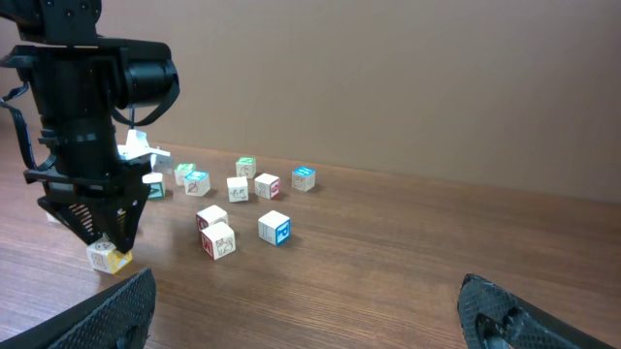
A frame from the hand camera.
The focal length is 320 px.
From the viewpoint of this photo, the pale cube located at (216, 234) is 37 cm away.
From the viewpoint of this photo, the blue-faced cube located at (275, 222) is 40 cm away.
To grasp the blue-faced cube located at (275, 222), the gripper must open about 5 cm.
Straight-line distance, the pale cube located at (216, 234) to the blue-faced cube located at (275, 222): 7 cm.
